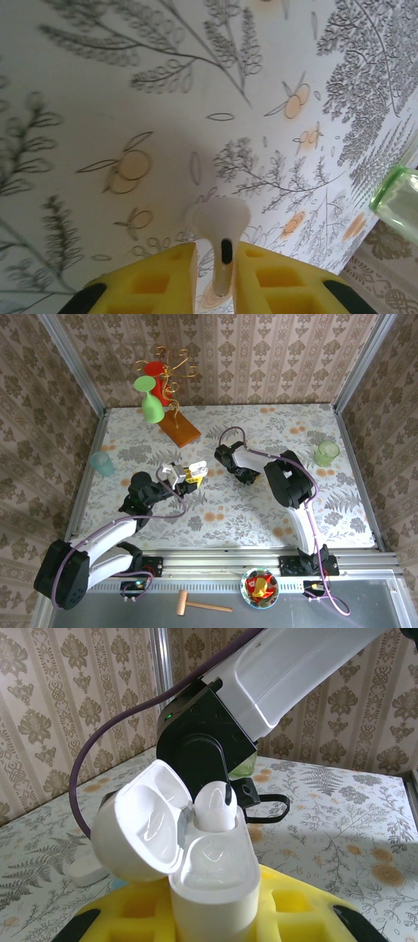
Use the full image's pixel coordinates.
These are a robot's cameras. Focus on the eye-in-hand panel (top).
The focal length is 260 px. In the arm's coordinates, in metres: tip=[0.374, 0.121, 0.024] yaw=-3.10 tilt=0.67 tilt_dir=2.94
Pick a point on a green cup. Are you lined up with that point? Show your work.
Green cup: at (397, 197)
Where the gripper would land if lowered vertically: (214, 254)
Offset right in the image ≈ 0.237 m
Offset up in the image ≈ -0.103 m, ignoring height (the point only appears above the landing spot because of the viewpoint)
Image right, in the arm's axes = (cos(yaw), sin(yaw)) = (cos(-3.10), sin(-3.10)) = (-0.999, -0.042)
Image up, in the arm's axes = (-sin(yaw), cos(yaw)) = (0.042, -0.999)
Move = offset right · image right + offset up · image up = 0.237 · (-0.999, -0.042) + (-0.103) · (0.042, -0.999) = (-0.241, 0.093) m
Goal = tip + move = (0.374, 0.121) + (-0.241, 0.093) = (0.133, 0.214) m
Length of the move = √((-0.241)² + 0.093²) = 0.258 m
Lined up (within 0.02 m)? 0.258 ≥ 0.02, so no
